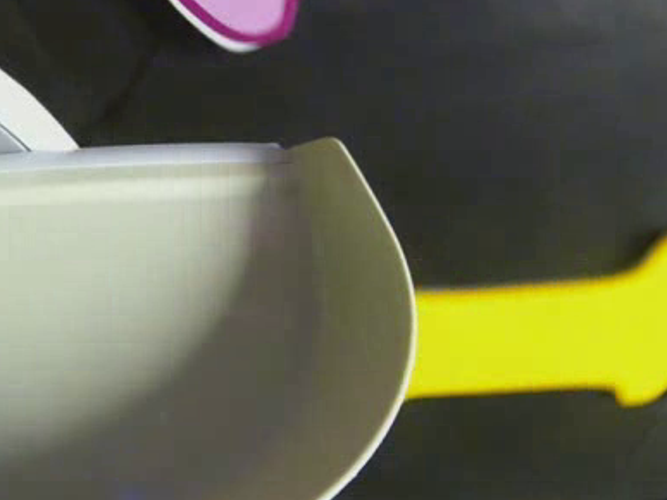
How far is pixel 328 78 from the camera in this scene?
27.2 centimetres

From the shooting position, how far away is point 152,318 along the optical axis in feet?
0.554

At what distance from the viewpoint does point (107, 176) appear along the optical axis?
0.587 ft

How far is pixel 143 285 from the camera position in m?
0.172

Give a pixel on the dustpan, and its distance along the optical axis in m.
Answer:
(99, 371), 0.155 m

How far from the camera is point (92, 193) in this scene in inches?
6.89

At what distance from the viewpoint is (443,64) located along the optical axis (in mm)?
264

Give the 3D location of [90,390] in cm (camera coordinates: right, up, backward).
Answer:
(-7.3, -4.9, -15.1)

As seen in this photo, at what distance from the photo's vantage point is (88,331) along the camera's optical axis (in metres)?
0.158

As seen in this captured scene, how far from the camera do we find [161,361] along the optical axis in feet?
0.541

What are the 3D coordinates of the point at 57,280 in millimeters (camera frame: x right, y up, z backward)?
(-88, -10, -160)
